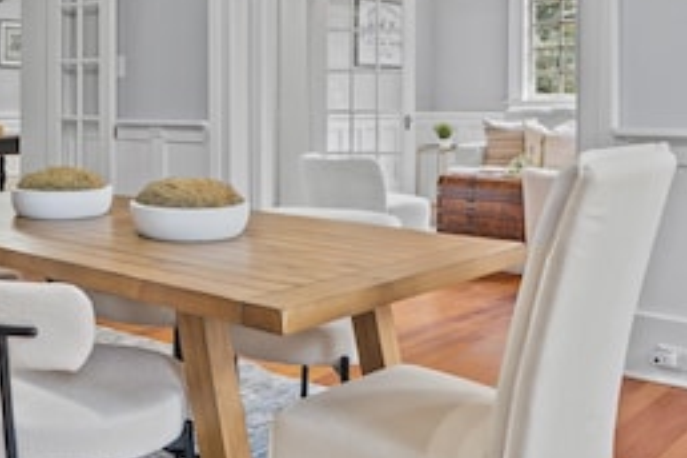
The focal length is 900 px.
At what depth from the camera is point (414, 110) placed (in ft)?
26.0

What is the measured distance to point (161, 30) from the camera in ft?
16.0

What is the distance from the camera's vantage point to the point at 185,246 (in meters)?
2.04

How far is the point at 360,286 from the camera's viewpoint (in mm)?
1680

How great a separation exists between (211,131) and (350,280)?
312 centimetres

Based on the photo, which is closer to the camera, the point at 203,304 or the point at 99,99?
the point at 203,304

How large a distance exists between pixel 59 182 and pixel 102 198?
129 millimetres

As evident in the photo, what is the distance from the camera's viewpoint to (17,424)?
1.64 meters

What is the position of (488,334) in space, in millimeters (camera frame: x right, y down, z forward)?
(616, 451, 4357)

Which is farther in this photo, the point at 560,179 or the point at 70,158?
the point at 70,158

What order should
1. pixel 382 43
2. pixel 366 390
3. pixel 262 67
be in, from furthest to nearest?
pixel 382 43 → pixel 262 67 → pixel 366 390

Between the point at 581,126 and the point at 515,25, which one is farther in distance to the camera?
the point at 515,25

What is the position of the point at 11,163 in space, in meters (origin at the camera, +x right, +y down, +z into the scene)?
(-3.67, -0.69, 9.57)

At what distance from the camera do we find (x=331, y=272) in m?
1.78

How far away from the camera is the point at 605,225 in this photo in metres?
1.48

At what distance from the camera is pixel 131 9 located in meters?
4.98

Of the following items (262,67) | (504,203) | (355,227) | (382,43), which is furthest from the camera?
(382,43)

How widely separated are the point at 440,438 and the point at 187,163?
343 centimetres

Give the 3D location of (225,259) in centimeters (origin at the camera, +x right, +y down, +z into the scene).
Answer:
(-25, 6, 188)

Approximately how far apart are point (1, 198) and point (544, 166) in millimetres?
4835

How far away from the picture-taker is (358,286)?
168 centimetres

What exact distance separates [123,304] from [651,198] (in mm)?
1639

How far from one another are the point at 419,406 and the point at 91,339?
0.62 m
